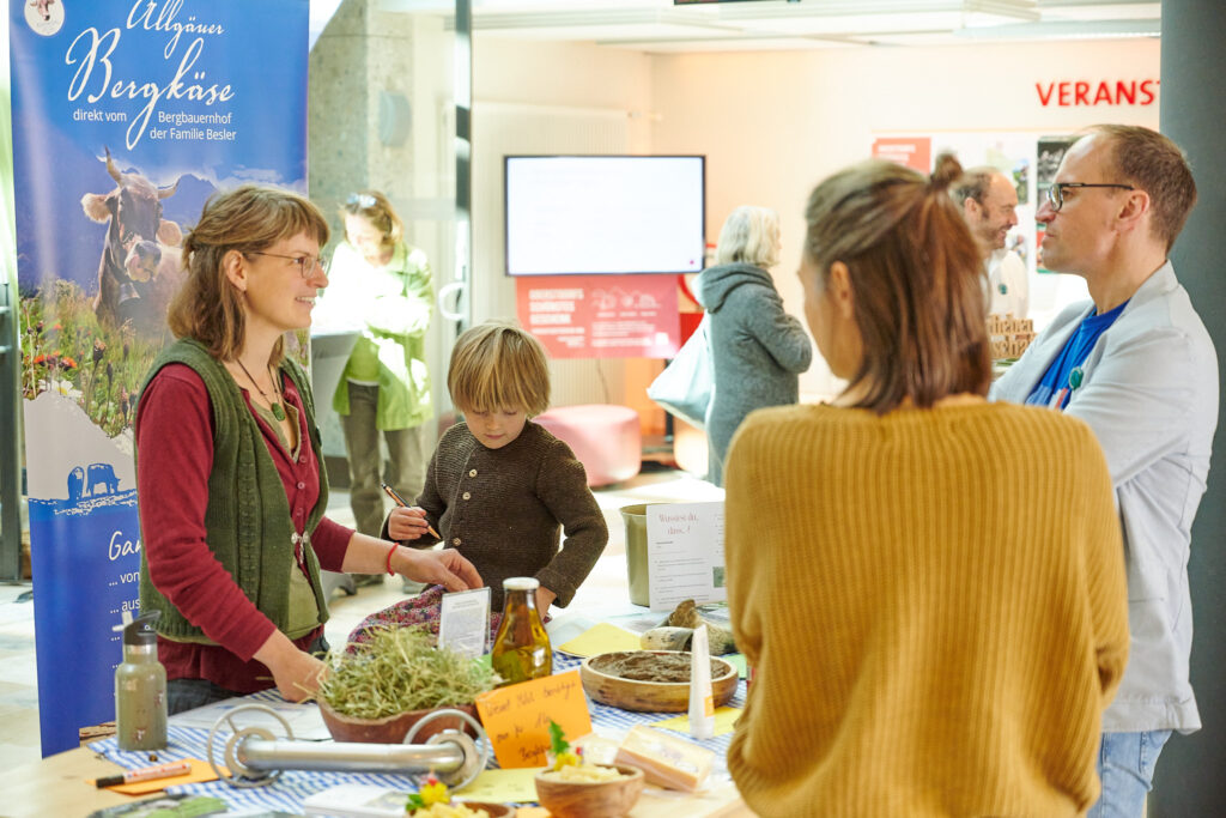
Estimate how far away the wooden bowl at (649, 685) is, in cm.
203.9
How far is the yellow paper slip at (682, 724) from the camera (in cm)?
199.3
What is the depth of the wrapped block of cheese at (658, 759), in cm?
174.1
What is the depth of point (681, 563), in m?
2.60
